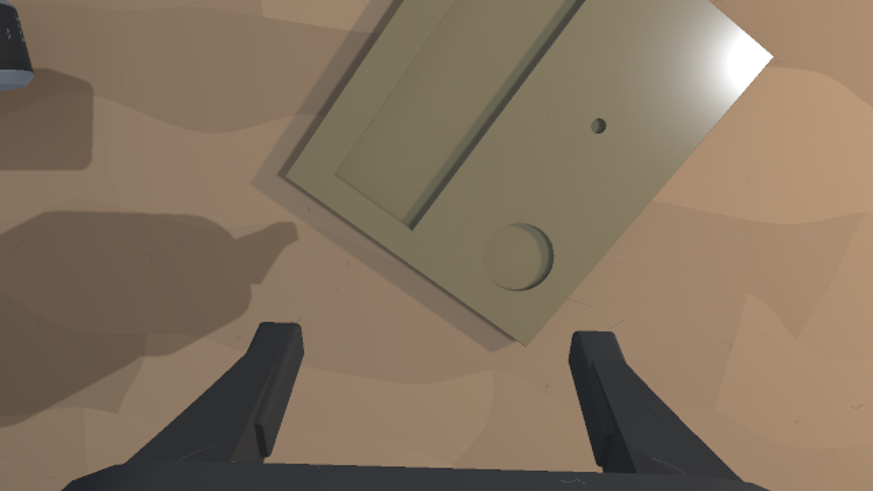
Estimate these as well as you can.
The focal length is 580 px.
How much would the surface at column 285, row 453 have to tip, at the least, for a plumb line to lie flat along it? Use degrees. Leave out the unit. 90
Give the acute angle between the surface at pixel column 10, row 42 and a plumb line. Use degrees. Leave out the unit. 7
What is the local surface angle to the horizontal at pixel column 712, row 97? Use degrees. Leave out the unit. 0
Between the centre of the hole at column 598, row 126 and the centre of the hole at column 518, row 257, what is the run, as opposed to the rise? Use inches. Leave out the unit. 3
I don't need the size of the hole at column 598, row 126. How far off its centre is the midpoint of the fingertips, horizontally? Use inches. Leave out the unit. 3
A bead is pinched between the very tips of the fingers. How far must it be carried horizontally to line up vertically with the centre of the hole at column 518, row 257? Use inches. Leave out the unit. 2
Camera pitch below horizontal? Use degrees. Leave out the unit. 75
